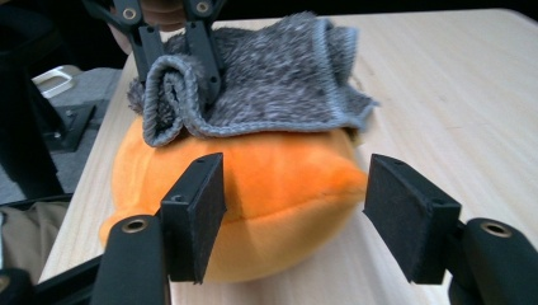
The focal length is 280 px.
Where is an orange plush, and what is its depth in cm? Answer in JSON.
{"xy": [296, 178], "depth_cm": 11.2}
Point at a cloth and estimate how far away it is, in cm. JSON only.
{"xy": [288, 92], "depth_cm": 12.5}
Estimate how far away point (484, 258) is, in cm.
5.5
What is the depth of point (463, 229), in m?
0.067
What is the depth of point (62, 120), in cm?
120.5
